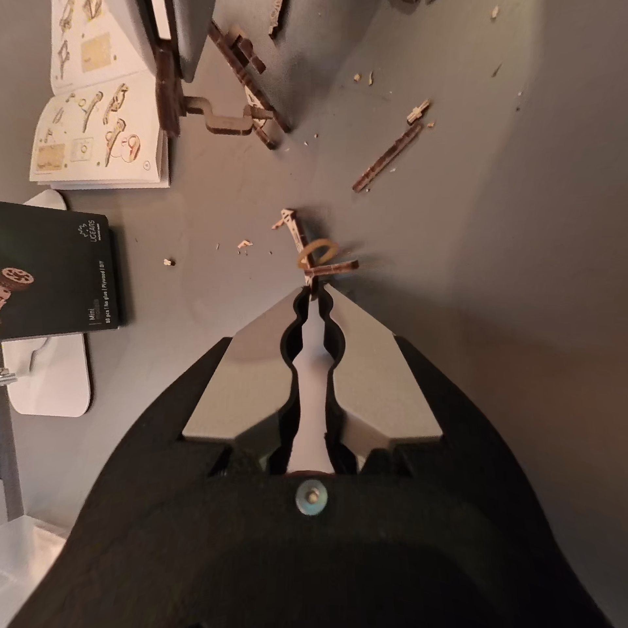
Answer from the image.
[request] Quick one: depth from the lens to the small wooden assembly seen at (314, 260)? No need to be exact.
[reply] 147 millimeters
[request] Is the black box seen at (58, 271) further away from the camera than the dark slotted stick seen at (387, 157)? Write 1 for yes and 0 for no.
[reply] 1
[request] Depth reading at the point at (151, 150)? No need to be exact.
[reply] 189 millimeters
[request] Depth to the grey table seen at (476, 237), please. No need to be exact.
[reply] 125 millimeters
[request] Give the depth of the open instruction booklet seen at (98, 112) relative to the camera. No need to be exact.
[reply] 214 millimeters
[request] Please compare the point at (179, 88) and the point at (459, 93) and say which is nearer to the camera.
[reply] the point at (179, 88)
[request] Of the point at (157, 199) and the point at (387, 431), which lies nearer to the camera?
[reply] the point at (387, 431)
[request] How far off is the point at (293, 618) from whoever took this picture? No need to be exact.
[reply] 37 millimeters
